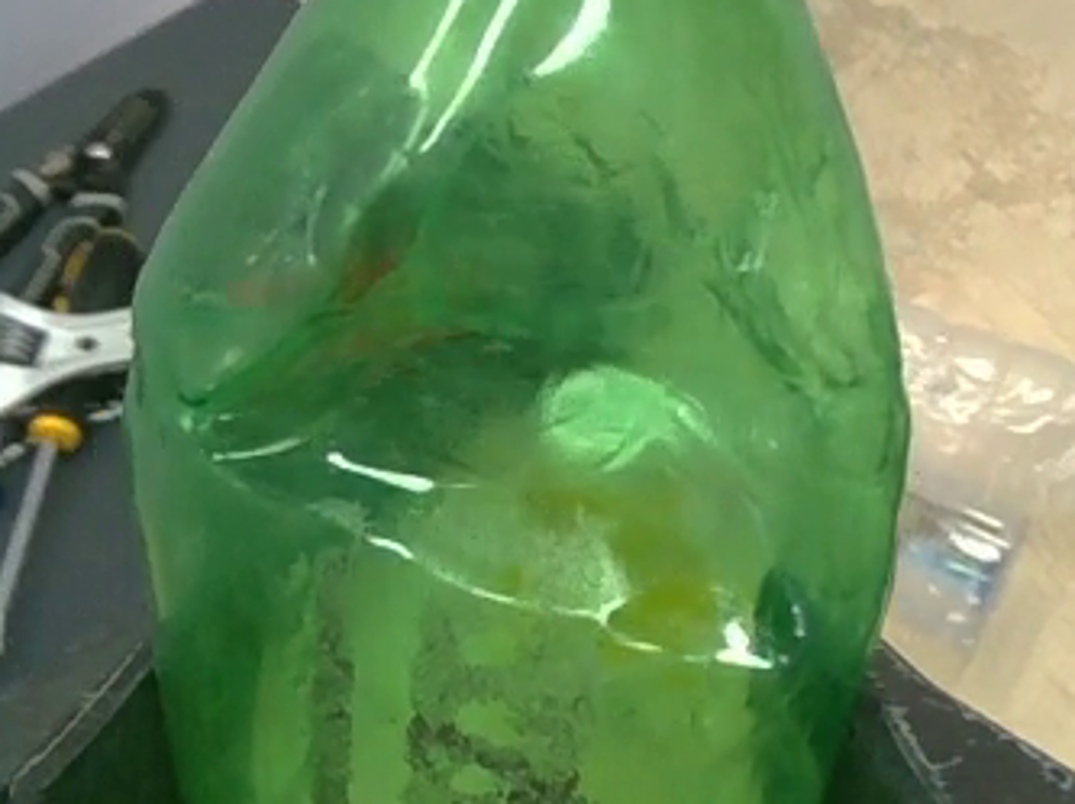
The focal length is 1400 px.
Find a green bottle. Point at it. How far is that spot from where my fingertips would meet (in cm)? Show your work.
Where the fingertips would meet: pixel (510, 595), depth ~ 14.8 cm
Green bottle: pixel (518, 414), depth ~ 9.1 cm
Ahead = object depth - fingertip depth = 9.1 - 14.8 = -5.7 cm
Right of the fingertips ~ 0.3 cm
Down from the fingertips ~ -2.1 cm
Straight-line distance = sqrt(ahead**2 + right**2 + down**2) = sqrt((-5.7)**2 + 0.3**2 + (-2.1)**2) = 6.1 cm
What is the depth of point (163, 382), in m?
0.098
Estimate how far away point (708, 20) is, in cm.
9.0
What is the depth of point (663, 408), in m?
0.092
